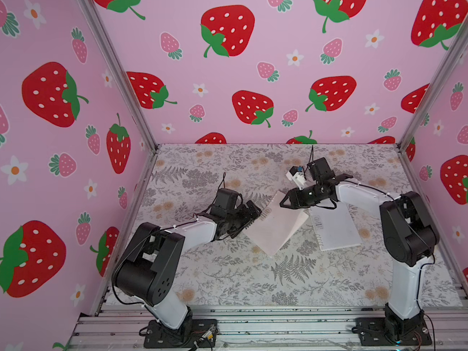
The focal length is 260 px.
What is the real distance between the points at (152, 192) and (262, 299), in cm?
60.2
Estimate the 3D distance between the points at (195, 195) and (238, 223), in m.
0.32
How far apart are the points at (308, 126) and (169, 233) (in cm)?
84.7
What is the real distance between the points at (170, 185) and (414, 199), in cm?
89.5
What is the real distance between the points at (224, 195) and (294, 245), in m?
0.34
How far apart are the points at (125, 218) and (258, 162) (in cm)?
58.6
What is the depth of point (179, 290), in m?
0.83
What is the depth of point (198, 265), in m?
0.88
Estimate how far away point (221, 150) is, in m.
1.22
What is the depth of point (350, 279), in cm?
85.2
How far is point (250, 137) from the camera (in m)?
1.24
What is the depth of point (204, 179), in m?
1.11
